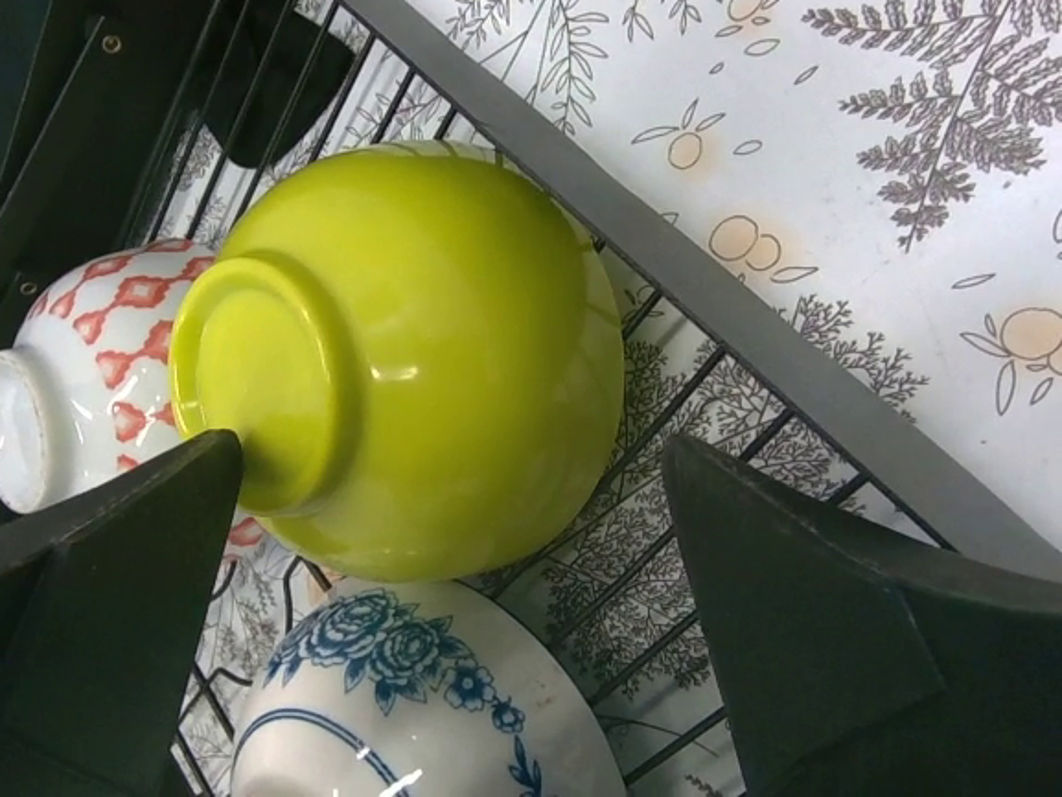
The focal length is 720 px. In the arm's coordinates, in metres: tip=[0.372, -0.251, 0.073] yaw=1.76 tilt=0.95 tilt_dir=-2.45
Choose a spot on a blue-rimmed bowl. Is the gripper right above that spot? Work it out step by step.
Blue-rimmed bowl: pixel (405, 691)
Where the gripper would land: (451, 449)
Offset right in the picture ≈ -0.009 m
Offset up in the picture ≈ -0.053 m
Picture right, in the arm's axes = (cos(yaw), sin(yaw)) = (cos(1.76), sin(1.76)) = (-0.188, 0.982)
Picture up, in the arm's axes = (-sin(yaw), cos(yaw)) = (-0.982, -0.188)
Move = offset right × picture right + offset up × picture up = -0.009 × (-0.188, 0.982) + (-0.053) × (-0.982, -0.188) = (0.054, 0.001) m
Goal = tip + move = (0.372, -0.251) + (0.054, 0.001) = (0.426, -0.250) m
Distance to move = √(0.054² + 0.001²) = 0.054 m
Lined up (within 0.02 m)? 0.054 ≥ 0.02, so no
